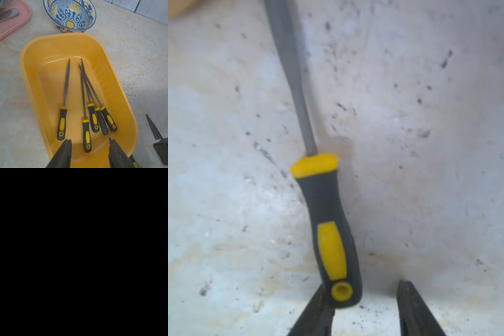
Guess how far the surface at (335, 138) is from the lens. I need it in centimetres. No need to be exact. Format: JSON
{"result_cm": 7}
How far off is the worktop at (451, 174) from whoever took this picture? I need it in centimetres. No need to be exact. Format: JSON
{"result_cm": 7}
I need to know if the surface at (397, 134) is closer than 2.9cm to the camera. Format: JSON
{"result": false}
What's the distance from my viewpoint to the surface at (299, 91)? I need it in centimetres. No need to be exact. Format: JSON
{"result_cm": 7}
